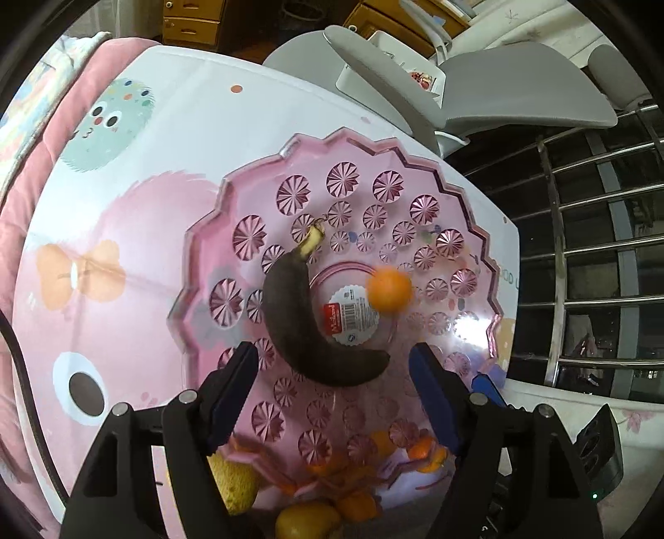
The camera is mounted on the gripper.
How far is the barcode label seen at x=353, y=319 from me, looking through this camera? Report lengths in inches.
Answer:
8.8 inches
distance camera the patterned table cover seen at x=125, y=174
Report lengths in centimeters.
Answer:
15.1 centimeters
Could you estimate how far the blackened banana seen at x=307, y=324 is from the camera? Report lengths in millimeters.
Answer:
171 millimeters
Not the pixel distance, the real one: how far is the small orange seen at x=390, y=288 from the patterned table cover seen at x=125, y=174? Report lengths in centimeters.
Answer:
25.5 centimeters
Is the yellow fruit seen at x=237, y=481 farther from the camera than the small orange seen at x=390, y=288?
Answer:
nope
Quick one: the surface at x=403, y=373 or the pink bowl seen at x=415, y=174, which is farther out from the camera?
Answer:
the surface at x=403, y=373
